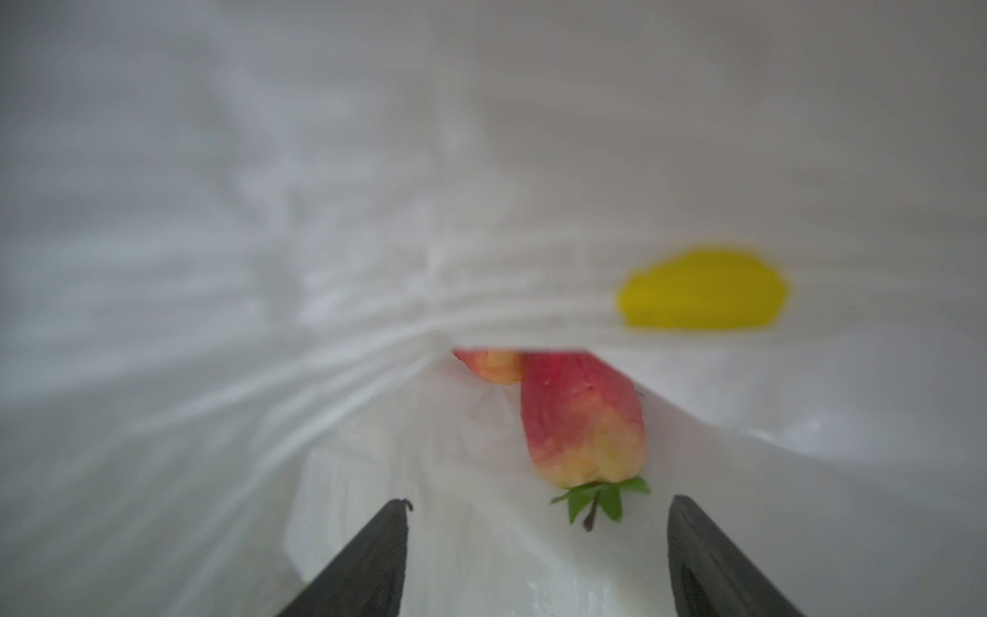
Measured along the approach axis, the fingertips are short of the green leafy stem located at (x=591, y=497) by 4.8 cm.
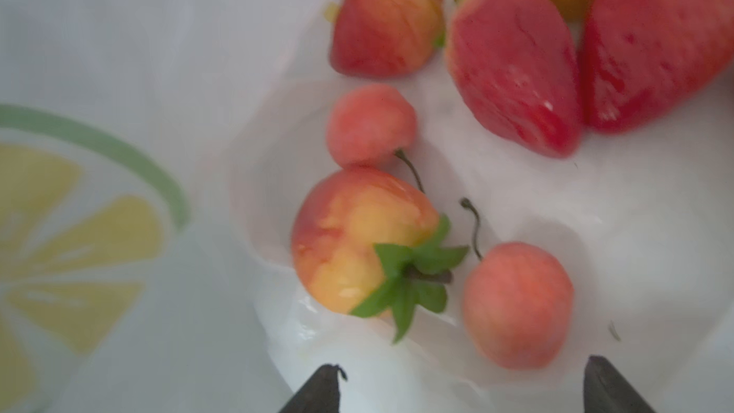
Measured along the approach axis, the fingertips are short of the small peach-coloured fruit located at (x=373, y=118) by 9.7 cm.
